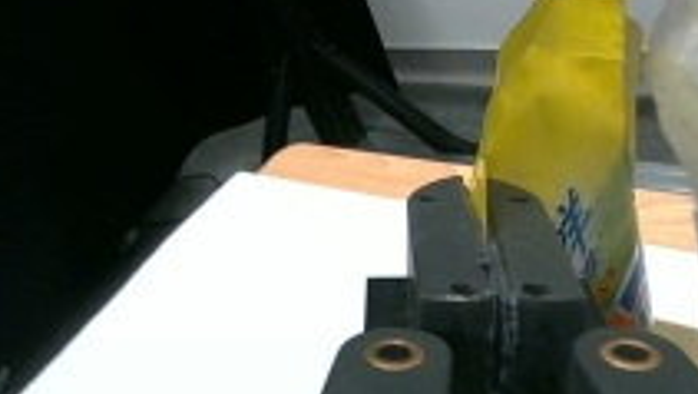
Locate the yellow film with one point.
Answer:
(550,114)

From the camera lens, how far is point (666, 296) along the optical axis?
365mm

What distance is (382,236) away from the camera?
493 millimetres

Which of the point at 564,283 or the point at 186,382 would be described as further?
the point at 186,382

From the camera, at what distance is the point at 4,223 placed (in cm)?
142.4

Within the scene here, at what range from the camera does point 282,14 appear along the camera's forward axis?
1473mm

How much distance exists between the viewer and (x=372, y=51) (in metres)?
1.555

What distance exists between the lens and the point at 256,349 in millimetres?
462

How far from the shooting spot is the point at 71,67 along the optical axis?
144.7 cm

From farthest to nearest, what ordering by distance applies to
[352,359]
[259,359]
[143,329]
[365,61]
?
[365,61], [143,329], [259,359], [352,359]

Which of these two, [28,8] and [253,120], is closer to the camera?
[28,8]

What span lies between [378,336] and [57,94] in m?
1.495

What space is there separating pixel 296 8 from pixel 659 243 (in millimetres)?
1193

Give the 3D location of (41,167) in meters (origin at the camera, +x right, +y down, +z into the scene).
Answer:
(-0.596, -0.058, 1.451)

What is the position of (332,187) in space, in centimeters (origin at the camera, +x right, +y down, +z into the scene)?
(-1.2, -0.8, 58.3)

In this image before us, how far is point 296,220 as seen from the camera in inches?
21.57

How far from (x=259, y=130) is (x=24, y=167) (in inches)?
20.92

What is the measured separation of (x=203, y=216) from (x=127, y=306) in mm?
93
